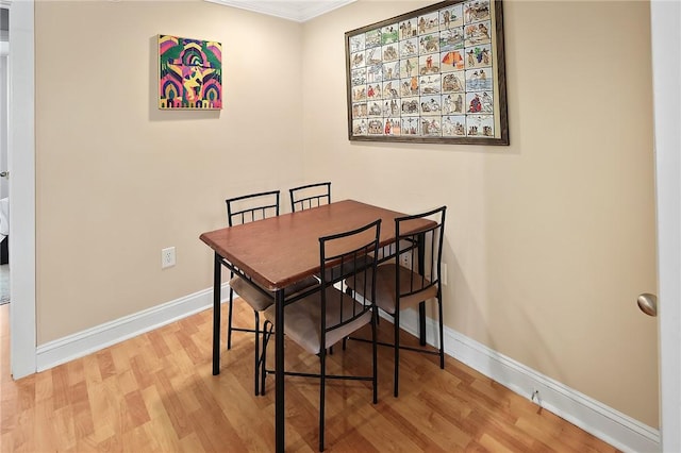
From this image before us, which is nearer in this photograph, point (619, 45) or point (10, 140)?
point (619, 45)

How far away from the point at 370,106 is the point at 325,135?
56 cm

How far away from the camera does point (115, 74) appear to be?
221 centimetres

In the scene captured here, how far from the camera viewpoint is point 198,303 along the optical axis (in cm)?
279

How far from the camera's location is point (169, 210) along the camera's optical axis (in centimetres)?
256

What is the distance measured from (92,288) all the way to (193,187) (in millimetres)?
876

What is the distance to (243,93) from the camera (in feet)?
9.21

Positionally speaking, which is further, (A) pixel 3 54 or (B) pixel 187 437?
(A) pixel 3 54

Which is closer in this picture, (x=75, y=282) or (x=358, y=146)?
(x=75, y=282)

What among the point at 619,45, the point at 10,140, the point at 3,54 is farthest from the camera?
the point at 3,54

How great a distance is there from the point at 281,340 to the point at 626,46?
68.6 inches

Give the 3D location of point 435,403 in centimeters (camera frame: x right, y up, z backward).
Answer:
(47, -88, -188)

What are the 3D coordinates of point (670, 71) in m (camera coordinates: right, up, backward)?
(0.62, 0.29, -0.72)

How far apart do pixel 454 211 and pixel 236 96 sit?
5.80ft

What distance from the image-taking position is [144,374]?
6.88 ft

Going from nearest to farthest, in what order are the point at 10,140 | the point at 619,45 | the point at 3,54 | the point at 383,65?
the point at 619,45 → the point at 10,140 → the point at 383,65 → the point at 3,54

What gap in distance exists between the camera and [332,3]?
2699 mm

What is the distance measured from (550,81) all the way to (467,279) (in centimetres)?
106

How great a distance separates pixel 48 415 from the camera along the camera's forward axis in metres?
1.79

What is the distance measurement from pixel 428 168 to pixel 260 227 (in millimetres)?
1034

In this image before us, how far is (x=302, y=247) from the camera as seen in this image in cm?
181

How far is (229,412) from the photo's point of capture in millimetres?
1832

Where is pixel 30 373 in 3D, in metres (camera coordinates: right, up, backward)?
(-1.70, -0.81, -2.08)
